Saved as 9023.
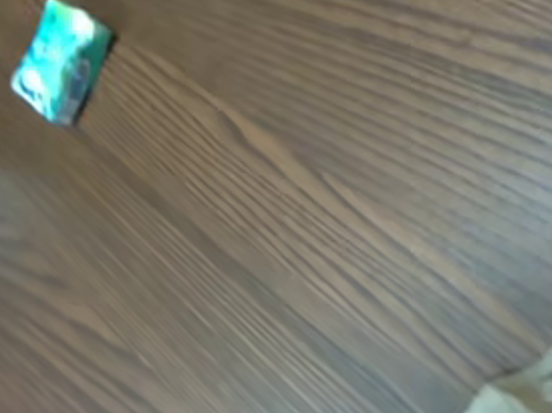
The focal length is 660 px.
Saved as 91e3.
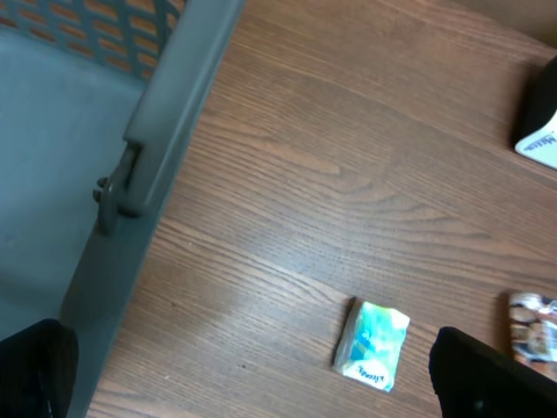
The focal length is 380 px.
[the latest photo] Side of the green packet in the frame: right.
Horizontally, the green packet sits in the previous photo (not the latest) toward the left.
